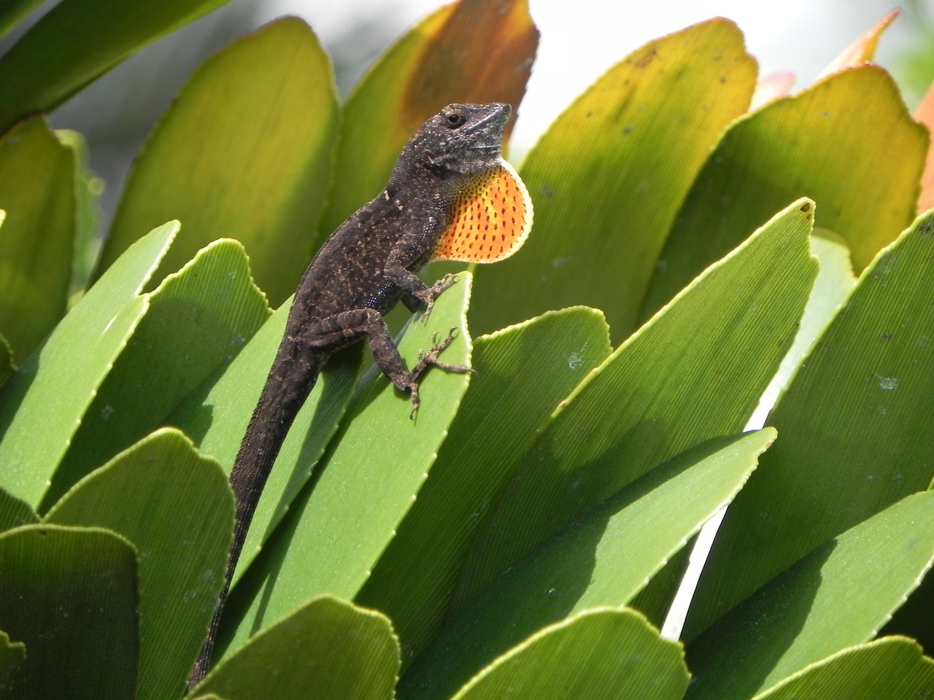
> Checking: how far is the yellow-green leaf at pixel column 619, row 179 from my camera right now?
0.266 metres
> Which lies at a shorter distance from the camera: the lizard at pixel column 380, row 275 or the point at column 131, row 512?
the point at column 131, row 512
> Need depth of the point at column 263, row 45 from the camera.
0.287 metres
> What's the range from the camera to the point at column 31, row 421?
0.234 metres
